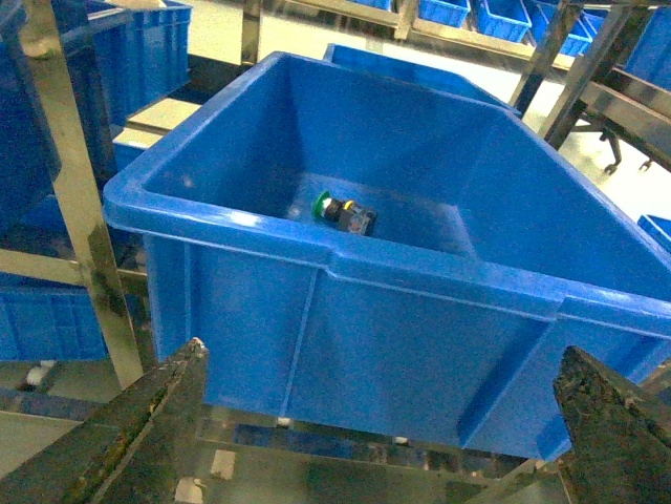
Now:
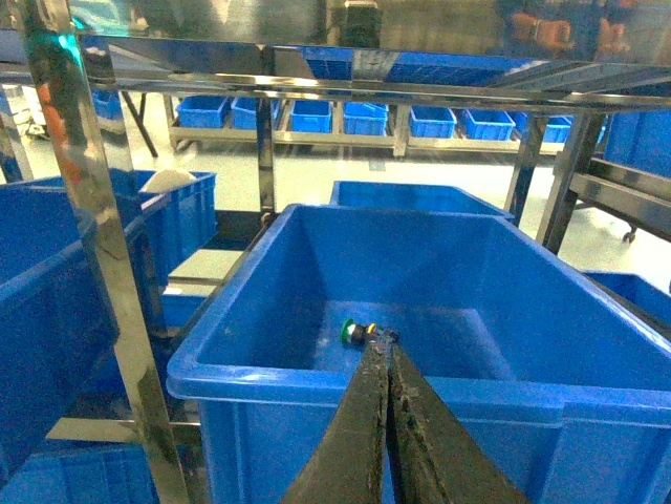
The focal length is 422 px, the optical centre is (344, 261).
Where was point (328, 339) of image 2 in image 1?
[300, 210]
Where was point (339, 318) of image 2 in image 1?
[314, 191]
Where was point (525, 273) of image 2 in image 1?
[522, 170]
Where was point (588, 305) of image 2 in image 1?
[588, 207]
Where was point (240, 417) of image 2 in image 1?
[191, 260]
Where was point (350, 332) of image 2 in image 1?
[325, 206]
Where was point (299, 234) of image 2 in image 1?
[282, 85]
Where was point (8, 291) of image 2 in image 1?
out of view
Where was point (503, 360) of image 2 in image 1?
[476, 259]
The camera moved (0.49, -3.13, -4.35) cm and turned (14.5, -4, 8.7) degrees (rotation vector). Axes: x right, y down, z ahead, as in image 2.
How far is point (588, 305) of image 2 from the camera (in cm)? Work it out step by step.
Same point in image 1: (588, 207)
Lens distortion: small
With the camera's turn undone = (588, 207) rotated by (-14.5, 4, -8.7) degrees = (623, 274)
Shift in x = 623 - 588 = 35 px
Pixels from centre = 623 - 344 = 279 px
Depth = (focal length * move right - pixels from centre * move ahead) / shift = (422 * 0.49 - 279 * (-4.35)) / 35 = (206.78 - (-1213.65)) / 35 = 1420.43 / 35 = 40.6 cm
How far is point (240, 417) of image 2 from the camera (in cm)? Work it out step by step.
Same point in image 1: (191, 260)
Lens distortion: small
With the camera's turn undone = (191, 260) rotated by (-14.5, 4, -8.7) degrees = (228, 389)
Shift in y = 389 - 417 = -28 px
Pixels from centre = 389 - 261 = 128 px
Depth = (focal length * move down - pixels from centre * move ahead) / shift = (422 * (-3.13) - 128 * (-4.35)) / (-28) = (-1320.86 - (-556.8)) / (-28) = -764.06 / (-28) = 27.3 cm
